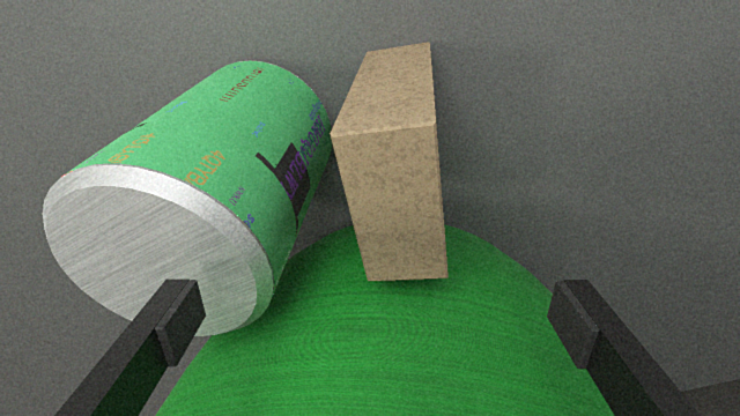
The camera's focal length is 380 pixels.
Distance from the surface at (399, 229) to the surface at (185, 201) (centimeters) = 6.4
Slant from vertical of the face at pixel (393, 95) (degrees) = 0
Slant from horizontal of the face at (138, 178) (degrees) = 45
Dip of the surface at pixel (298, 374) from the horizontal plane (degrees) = 88
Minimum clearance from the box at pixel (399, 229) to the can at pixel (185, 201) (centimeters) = 2.5
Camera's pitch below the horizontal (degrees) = 53
